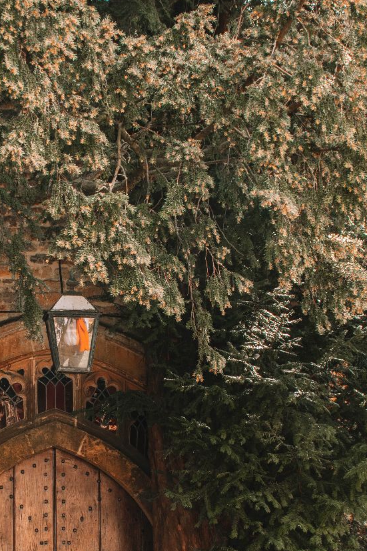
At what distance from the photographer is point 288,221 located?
5597mm

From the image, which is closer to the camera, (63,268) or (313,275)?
(313,275)

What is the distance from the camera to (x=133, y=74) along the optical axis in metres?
5.50

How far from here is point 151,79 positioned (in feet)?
17.9

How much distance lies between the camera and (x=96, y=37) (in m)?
5.43

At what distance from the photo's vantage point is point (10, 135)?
5.00 m

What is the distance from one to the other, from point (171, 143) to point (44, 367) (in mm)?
2879

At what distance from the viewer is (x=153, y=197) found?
7549 millimetres

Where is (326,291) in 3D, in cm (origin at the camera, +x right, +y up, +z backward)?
(86, -11, -617)

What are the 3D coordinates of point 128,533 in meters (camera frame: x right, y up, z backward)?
(-0.44, -2.09, -7.94)

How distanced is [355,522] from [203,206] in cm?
241

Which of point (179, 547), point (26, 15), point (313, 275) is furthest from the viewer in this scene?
point (179, 547)

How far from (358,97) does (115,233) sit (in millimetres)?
1414

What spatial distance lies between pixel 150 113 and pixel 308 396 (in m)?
1.99

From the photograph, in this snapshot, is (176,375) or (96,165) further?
(176,375)

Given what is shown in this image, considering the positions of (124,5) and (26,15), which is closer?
(26,15)

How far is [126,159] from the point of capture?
6053 millimetres

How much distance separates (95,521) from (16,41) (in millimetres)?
4171

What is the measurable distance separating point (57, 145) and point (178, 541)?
131 inches

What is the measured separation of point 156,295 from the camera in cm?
535

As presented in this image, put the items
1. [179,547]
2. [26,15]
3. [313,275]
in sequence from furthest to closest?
[179,547] > [313,275] > [26,15]

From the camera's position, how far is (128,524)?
7951 millimetres

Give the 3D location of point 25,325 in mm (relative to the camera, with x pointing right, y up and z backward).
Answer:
(-981, -311, -6142)
